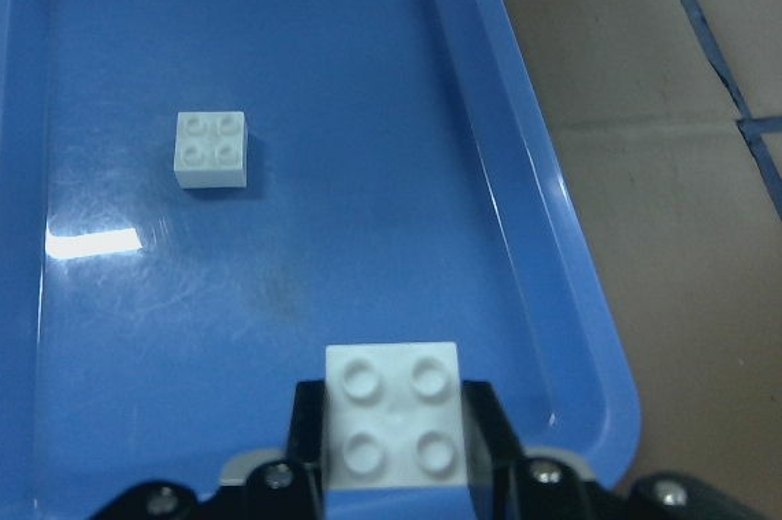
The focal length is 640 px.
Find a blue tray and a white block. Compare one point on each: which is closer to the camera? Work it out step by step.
Blue tray: pixel (141, 320), depth ≈ 28.3 cm
White block: pixel (393, 411), depth ≈ 14.7 cm
Compare the depths: 14.7 < 28.3
Closer: white block
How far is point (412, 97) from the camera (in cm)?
34.1
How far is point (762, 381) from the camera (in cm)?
28.4
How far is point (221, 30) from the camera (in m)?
0.355
